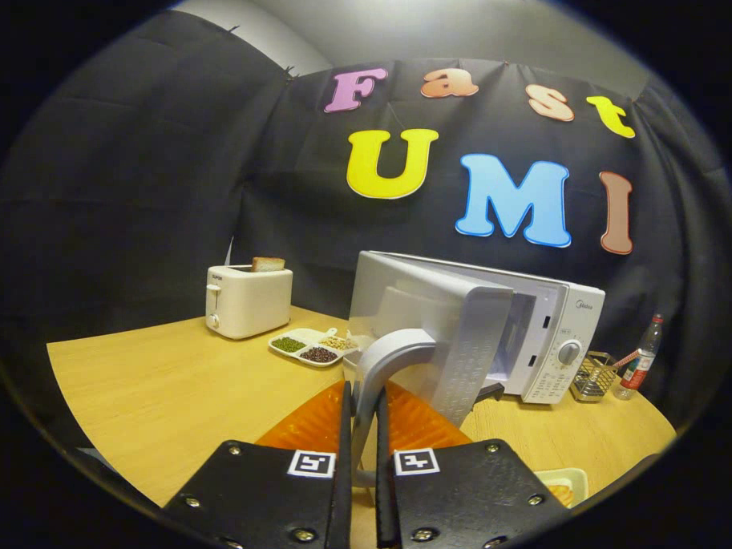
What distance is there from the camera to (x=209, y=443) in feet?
0.617

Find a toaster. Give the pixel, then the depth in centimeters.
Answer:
(248, 300), 49.4 centimeters

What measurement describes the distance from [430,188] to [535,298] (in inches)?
19.80

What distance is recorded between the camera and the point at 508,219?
62.0 centimetres

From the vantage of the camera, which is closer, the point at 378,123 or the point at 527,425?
the point at 527,425

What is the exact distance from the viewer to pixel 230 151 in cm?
80.0

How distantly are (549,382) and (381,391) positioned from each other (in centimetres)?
35.3

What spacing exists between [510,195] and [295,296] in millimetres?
758

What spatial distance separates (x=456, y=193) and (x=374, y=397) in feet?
2.291

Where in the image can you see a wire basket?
(593, 375)

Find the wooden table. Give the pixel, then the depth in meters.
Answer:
[165, 390], 0.252 meters

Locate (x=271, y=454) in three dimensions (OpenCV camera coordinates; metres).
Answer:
(-0.030, 0.065, 0.060)

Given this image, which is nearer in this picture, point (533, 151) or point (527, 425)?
point (527, 425)

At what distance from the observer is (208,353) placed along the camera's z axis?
39.9 cm

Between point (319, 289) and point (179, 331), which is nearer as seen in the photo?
point (179, 331)

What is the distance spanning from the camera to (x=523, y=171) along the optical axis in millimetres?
600

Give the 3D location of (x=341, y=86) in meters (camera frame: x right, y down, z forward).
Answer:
(-0.105, -0.948, 0.858)

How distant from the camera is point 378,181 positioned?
29.95 inches

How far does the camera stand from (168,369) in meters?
0.307

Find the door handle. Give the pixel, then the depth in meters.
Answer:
(389, 365), 0.119 meters

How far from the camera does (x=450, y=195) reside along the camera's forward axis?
2.245 ft
